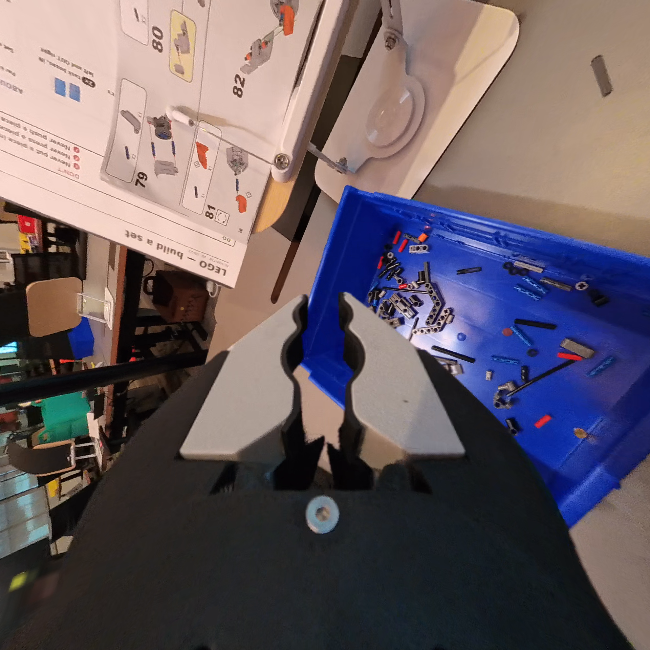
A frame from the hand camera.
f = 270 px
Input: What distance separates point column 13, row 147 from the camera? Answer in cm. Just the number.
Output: 22.4
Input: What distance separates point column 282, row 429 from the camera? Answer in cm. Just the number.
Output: 6.8
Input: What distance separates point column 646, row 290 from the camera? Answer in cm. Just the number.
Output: 19.9
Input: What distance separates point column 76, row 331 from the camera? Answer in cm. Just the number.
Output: 198.3
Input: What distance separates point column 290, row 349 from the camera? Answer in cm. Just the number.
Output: 9.9
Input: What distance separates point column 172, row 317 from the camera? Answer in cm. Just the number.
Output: 209.8
